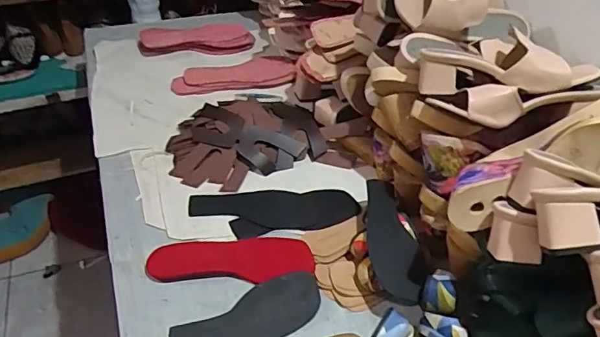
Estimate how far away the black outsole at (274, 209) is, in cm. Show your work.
Edge pixels: (188, 212), (360, 209)
True size ≈ 28.3 cm
Size in the image = √((360 − 188)² + (212 − 209)²) = 172 px
Focal length ≈ 490 px
Distance from the camera = focal length × true size / size in the image = 490 × 28.3 / 172 = 80.6 cm
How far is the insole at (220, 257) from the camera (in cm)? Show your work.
Edge pixels: (145, 267), (314, 257)
True size ≈ 24.7 cm
Size in the image = √((314 − 145)² + (267 − 257)²) = 169 px
Distance from the camera = focal length × true size / size in the image = 490 × 24.7 / 169 = 71.6 cm
